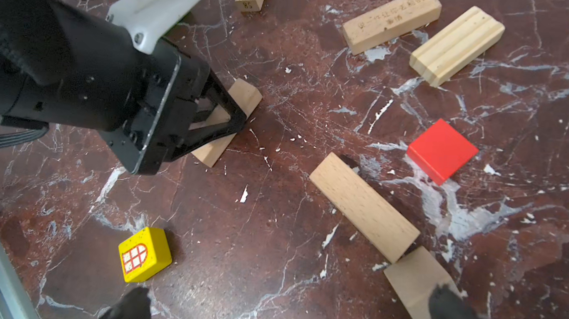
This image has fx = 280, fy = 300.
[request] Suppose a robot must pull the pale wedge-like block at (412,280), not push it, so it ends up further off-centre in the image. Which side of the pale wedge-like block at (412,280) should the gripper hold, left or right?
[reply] right
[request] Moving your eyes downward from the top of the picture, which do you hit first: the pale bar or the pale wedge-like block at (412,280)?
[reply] the pale bar
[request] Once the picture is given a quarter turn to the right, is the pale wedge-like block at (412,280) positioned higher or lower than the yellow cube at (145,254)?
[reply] lower
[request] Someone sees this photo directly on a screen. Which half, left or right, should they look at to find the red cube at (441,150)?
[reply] right
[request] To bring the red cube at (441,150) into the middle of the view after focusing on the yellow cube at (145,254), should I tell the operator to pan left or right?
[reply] right
